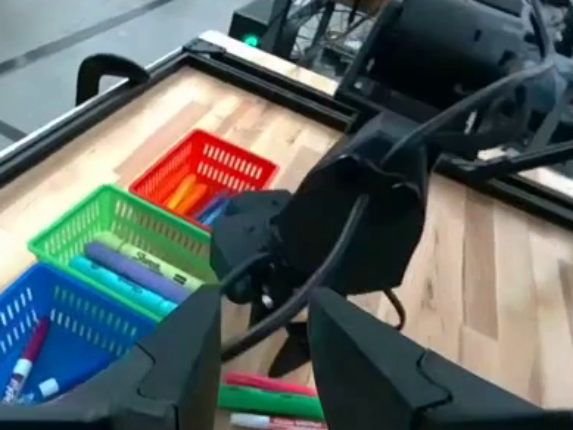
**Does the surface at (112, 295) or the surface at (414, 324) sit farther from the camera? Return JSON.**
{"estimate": "surface at (414, 324)"}

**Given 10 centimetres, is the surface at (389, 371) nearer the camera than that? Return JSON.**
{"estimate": true}

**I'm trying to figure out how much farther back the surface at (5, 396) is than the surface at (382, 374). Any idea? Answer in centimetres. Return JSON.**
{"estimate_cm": 23.1}

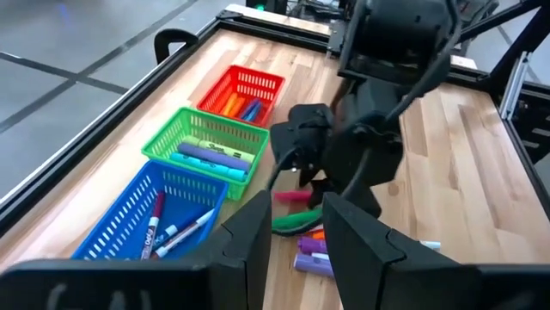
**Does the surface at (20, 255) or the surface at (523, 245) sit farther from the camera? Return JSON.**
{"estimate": "surface at (523, 245)"}

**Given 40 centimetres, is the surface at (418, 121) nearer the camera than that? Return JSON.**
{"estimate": false}

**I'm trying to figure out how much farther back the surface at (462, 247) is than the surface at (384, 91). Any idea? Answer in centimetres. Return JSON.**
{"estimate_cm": 16.4}

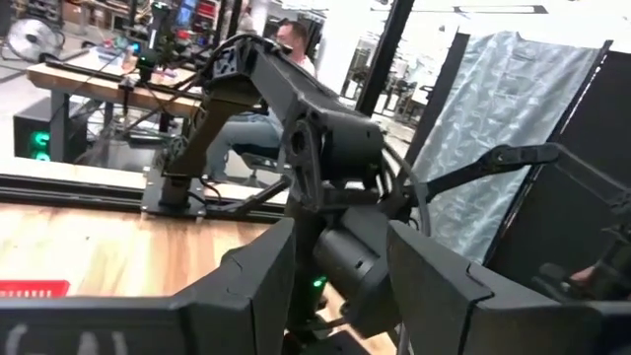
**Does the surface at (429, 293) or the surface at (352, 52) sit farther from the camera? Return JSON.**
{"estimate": "surface at (352, 52)"}

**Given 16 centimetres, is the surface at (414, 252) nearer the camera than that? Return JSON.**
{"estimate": true}

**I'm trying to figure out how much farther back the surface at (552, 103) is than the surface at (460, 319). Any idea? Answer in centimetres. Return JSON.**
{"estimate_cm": 181.2}

